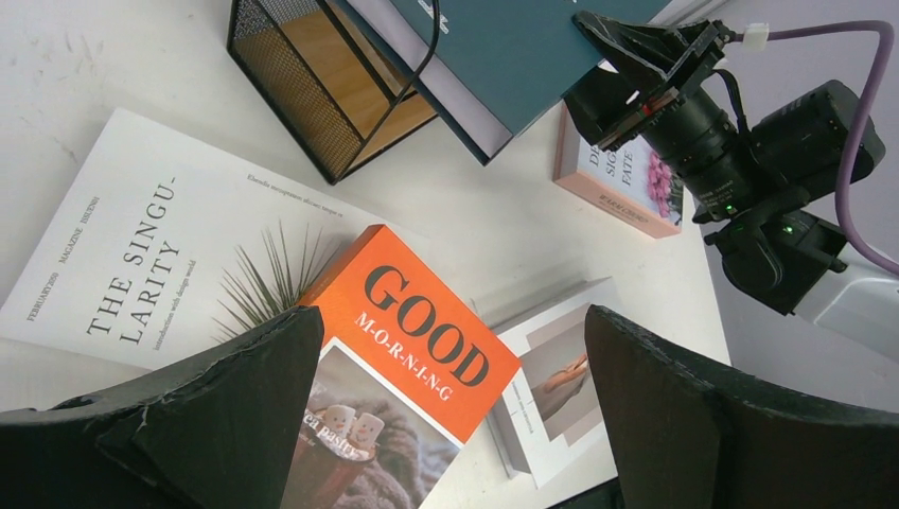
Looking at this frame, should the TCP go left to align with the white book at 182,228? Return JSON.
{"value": true}
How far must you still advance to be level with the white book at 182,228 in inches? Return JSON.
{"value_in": 6.0}
